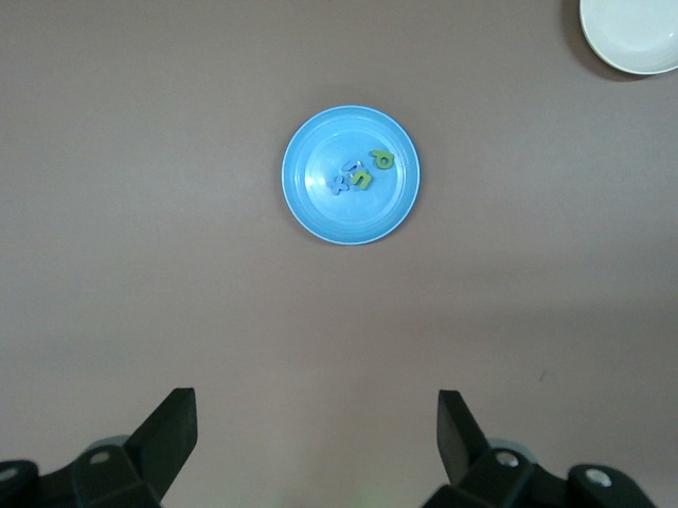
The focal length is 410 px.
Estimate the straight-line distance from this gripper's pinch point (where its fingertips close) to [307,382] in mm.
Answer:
509

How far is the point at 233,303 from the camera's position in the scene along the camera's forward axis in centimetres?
64.1

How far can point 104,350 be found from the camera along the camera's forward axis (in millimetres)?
654

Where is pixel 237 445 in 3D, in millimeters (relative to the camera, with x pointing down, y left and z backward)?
(305, 171, -667)

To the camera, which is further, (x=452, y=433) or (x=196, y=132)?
(x=196, y=132)

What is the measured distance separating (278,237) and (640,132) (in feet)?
1.839

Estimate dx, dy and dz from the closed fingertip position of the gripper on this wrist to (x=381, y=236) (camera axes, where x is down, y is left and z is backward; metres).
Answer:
(-0.096, -0.070, -0.461)

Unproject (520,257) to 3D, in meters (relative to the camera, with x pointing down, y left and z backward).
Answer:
(-0.001, -0.272, -0.624)

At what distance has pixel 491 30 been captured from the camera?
0.590 m

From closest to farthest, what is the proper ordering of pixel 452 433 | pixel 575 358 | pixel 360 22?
pixel 452 433, pixel 360 22, pixel 575 358

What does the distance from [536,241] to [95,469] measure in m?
0.635

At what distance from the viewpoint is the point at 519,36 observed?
0.590m

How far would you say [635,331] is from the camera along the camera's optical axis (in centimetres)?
63.3

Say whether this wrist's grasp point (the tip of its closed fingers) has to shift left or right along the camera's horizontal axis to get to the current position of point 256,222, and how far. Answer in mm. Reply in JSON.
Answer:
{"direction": "left", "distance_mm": 120}

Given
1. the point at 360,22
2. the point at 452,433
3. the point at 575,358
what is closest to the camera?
the point at 452,433

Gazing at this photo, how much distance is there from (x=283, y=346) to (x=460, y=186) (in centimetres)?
36.7

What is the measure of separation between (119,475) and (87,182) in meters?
0.650

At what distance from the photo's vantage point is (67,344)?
0.654 m

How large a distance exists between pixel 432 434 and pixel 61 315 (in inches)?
24.52

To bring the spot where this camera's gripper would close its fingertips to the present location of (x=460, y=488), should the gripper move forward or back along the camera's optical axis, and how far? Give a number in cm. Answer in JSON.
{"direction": "back", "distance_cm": 7.5}

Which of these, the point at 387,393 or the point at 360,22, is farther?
the point at 387,393

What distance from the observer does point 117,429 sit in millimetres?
668

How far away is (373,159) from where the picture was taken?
1.982ft

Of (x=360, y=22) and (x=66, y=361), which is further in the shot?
(x=66, y=361)

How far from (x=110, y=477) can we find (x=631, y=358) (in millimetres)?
750

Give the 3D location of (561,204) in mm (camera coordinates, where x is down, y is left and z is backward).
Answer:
(-81, -330, -614)

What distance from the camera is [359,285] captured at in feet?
2.078
